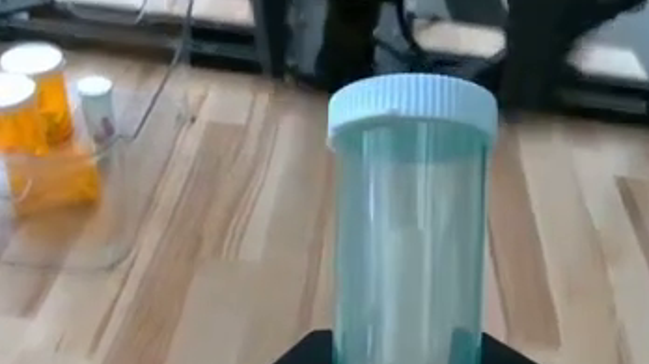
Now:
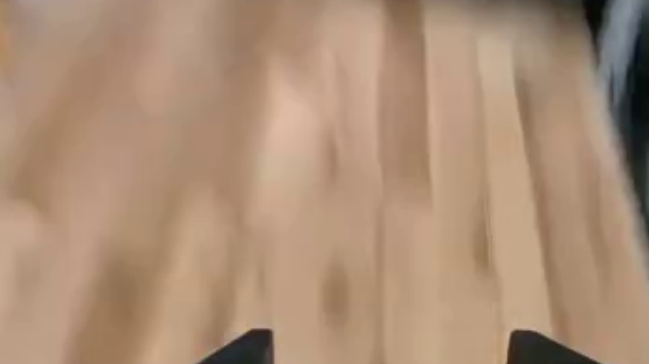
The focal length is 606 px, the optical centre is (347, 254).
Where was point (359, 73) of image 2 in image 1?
hidden
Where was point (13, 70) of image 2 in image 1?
[117, 236]
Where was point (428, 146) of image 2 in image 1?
[542, 277]
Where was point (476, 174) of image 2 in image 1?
[601, 304]
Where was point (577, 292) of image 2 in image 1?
out of view
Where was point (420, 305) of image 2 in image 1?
out of view
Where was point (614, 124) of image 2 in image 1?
out of view
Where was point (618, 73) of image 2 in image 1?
out of view
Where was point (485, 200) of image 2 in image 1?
[617, 334]
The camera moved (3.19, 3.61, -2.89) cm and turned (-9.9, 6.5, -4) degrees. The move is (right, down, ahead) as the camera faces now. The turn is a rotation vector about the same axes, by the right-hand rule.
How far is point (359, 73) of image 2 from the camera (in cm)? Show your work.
Same point in image 1: hidden, so can't triangulate
Depth: about 55.3 cm
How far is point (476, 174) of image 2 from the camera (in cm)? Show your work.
Same point in image 1: (601, 304)
Lens distortion: small
Without the rotation = (601, 304) rotated by (9.9, -6.5, 4) degrees = (523, 214)
Parallax in x = 523 - 476 = 47 px
Pixels from centre = 523 - 347 = 176 px
Depth = (focal length * move right - pixels from centre * move ahead) / parallax = (606 * 3.19 - 176 * (-2.89)) / 47 = (1933.14 - (-508.64)) / 47 = 2441.78 / 47 = 52.0 cm
